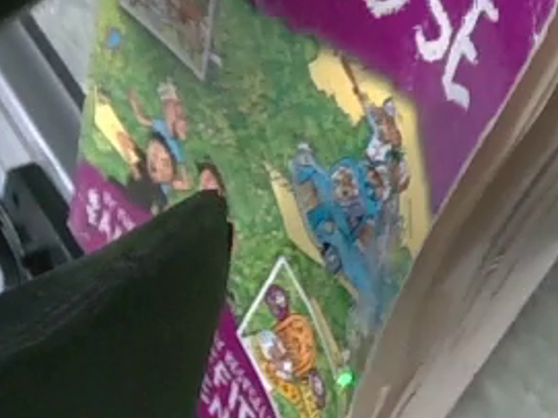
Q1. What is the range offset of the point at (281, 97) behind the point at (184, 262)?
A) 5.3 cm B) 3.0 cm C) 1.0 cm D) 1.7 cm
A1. B

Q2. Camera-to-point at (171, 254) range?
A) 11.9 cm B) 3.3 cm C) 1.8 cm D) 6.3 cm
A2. A

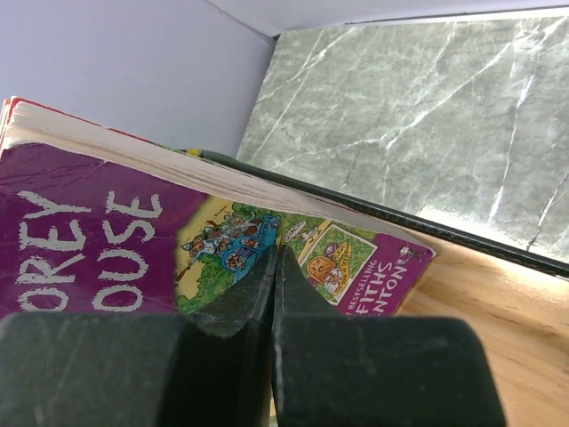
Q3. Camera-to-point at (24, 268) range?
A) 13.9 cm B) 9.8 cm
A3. B

